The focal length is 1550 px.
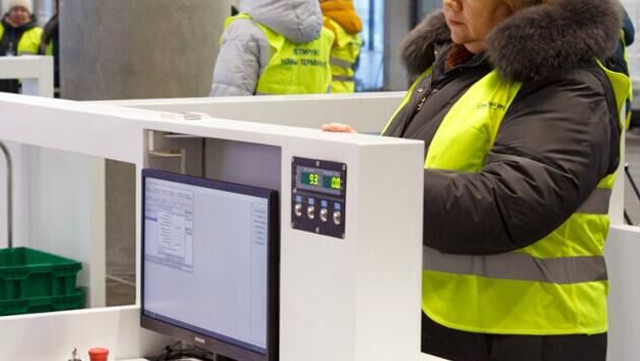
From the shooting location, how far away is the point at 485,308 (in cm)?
269

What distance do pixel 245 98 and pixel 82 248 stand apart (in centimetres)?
137

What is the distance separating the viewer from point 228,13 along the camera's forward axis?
284 inches

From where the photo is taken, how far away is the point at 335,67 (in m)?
8.67

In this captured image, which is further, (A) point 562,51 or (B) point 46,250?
(B) point 46,250

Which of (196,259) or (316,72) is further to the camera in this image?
(316,72)

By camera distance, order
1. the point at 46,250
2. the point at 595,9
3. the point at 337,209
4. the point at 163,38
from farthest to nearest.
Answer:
the point at 163,38 > the point at 46,250 > the point at 595,9 > the point at 337,209

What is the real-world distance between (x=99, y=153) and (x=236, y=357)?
0.56 m

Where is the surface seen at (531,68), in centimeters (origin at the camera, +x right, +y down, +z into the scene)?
(35, -19, 261)

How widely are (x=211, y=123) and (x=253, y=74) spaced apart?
2.83 meters

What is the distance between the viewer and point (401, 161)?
2233 mm

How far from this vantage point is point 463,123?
2.70 meters

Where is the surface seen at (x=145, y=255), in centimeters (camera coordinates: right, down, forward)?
(-33, 14, 290)

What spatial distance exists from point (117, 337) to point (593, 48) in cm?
106

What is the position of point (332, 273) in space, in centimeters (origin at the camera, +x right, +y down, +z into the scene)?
(2, 14, 230)

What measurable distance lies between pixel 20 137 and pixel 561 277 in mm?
1229

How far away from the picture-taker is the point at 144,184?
112 inches

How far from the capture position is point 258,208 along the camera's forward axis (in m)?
2.50

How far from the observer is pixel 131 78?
22.7ft

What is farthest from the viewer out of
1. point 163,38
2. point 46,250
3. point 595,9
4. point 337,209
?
point 163,38

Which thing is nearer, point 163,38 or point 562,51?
point 562,51

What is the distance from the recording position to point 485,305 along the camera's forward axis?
2.69 metres

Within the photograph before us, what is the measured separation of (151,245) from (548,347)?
0.75 metres
